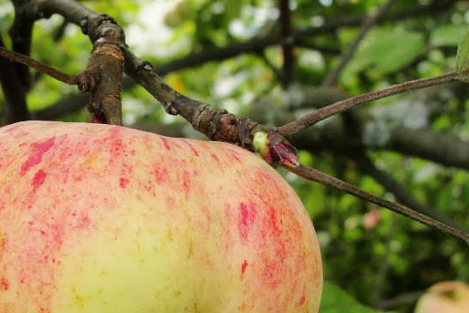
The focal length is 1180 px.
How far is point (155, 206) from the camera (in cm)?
20.9
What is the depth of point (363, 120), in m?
0.457
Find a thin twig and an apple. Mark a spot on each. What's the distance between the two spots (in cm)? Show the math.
Thin twig: pixel (363, 100), depth ~ 22.1 cm
Apple: pixel (113, 279), depth ~ 20.6 cm
Difference in the image plane ~ 5.8 cm
Depth difference = 22.1 - 20.6 = 1.5 cm
Straight-line distance = sqrt(difference in the image plane**2 + depth difference**2) = sqrt(5.8**2 + 1.5**2) = 6.0 cm
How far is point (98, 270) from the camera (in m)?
0.206
